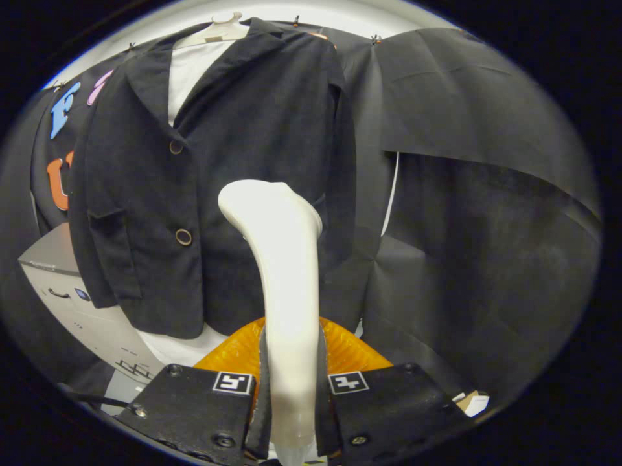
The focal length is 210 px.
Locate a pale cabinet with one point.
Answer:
[70, 290]

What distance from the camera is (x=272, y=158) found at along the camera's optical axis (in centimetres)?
23.1

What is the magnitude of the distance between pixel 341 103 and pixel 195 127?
0.208 metres

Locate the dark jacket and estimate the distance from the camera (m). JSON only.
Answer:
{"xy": [186, 182], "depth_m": 0.206}

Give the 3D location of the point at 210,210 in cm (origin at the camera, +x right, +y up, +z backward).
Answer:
(-11.9, 3.2, -22.6)

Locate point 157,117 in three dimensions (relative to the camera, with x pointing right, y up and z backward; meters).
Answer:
(-0.180, 0.162, -0.157)

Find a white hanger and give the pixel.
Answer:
(219, 29)

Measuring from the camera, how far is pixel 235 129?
20.8cm

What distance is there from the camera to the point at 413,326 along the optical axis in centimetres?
74.2

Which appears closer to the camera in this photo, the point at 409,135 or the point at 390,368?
the point at 390,368

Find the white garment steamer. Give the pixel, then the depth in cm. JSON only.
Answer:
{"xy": [284, 259], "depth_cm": 11.6}

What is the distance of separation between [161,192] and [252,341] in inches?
8.71

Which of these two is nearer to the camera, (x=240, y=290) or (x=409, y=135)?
(x=240, y=290)

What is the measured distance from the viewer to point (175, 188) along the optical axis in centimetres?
20.4

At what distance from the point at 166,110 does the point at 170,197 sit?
0.130m

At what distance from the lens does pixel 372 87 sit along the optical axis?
623mm

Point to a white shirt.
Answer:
(186, 72)

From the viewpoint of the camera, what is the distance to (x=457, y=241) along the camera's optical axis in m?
0.561

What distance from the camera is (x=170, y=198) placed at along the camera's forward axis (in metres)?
0.206

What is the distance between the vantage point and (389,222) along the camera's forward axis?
2.837ft

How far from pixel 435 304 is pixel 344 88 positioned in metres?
0.821

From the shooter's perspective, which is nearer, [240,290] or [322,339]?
[322,339]
